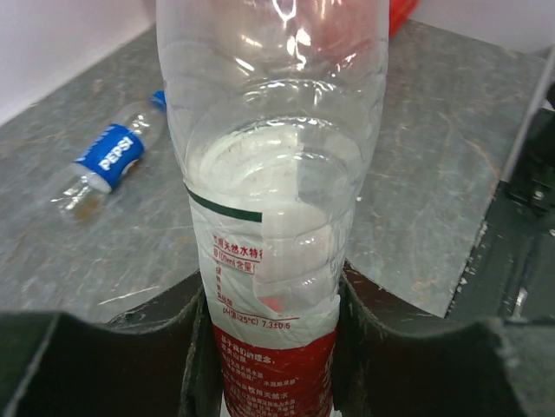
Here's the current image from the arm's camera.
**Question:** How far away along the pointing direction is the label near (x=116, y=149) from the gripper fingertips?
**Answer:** Around 266 millimetres.

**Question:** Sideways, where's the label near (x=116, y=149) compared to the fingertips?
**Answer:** 215 millimetres left.

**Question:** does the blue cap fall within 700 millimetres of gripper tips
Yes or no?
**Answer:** Yes.

